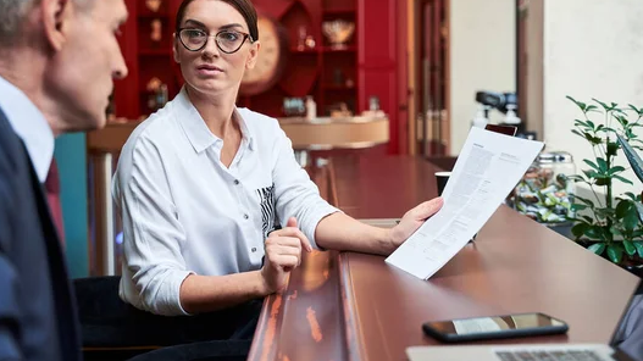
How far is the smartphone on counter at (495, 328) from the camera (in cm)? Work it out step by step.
Edge pixels: (424, 333), (565, 322)
True span ≈ 18.8 cm
Span in pixels = sqrt((565 - 424)^2 + (333 - 322)^2) = 141 px
Focal length ≈ 780 px
Distance = focal length * true span / span in pixels = 780 * 18.8 / 141 = 104.0 cm
